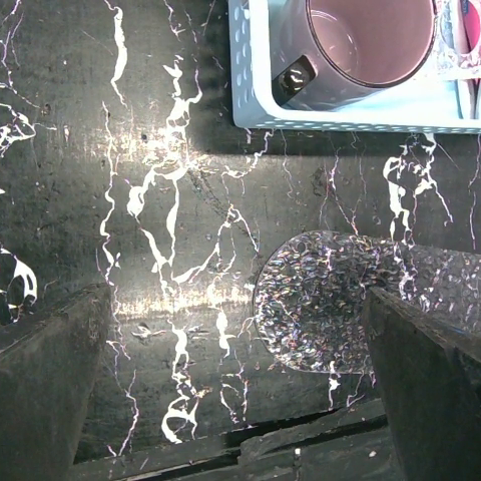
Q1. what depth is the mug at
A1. about 31.4 cm

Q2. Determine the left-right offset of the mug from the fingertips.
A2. 8.2 cm right

